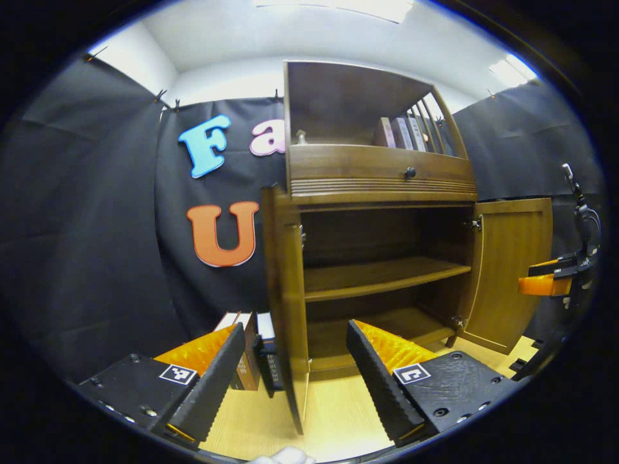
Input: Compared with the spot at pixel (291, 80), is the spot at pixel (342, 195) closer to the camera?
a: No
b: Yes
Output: b
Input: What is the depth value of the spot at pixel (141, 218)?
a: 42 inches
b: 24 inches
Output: b
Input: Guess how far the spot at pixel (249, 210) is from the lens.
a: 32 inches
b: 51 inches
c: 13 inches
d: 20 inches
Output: a
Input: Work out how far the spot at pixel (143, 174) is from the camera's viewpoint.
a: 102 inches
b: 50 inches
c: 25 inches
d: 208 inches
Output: c
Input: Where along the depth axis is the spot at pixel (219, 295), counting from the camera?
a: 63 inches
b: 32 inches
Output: b
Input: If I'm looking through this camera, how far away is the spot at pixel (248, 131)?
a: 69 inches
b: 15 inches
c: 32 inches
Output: c
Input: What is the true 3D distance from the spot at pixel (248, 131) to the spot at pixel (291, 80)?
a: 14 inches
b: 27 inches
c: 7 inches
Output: a
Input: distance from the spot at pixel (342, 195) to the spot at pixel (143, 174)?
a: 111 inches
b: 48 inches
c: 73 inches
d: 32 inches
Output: d
